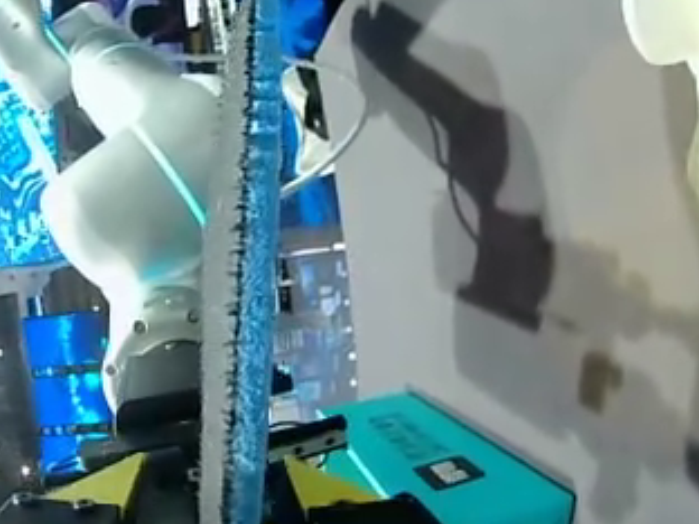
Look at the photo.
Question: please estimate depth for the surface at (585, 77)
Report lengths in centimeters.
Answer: It's 29.2 centimeters away.

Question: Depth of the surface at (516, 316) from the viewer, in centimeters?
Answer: Looks like 42.2 centimeters.

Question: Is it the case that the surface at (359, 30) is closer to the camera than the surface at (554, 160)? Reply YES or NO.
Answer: NO

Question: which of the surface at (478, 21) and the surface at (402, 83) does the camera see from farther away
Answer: The surface at (402, 83) is further away.

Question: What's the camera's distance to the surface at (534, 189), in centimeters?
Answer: The depth is 37.6 centimeters.

